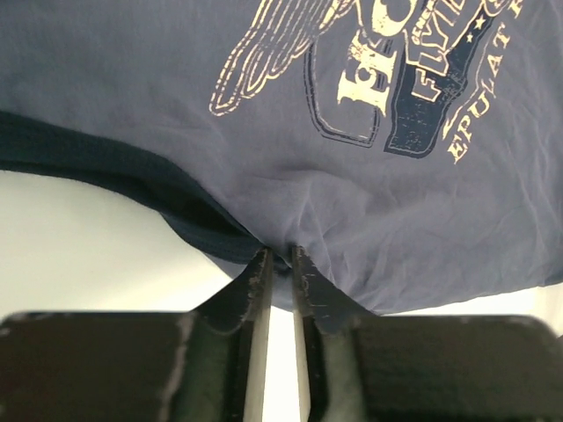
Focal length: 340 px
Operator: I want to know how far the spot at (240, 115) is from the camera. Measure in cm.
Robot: about 15.2 centimeters
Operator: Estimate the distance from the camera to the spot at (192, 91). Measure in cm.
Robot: about 13.7 centimeters
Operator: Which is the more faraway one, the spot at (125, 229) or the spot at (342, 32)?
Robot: the spot at (342, 32)
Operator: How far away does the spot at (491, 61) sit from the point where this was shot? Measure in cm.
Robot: about 24.5 centimeters
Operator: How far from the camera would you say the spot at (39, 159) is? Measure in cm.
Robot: about 11.1 centimeters
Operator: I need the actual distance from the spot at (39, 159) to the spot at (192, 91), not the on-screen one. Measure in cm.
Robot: about 5.9 centimeters
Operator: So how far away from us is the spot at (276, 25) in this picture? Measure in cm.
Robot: about 14.7 centimeters
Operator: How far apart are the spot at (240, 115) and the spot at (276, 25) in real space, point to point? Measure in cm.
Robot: about 4.1 centimeters
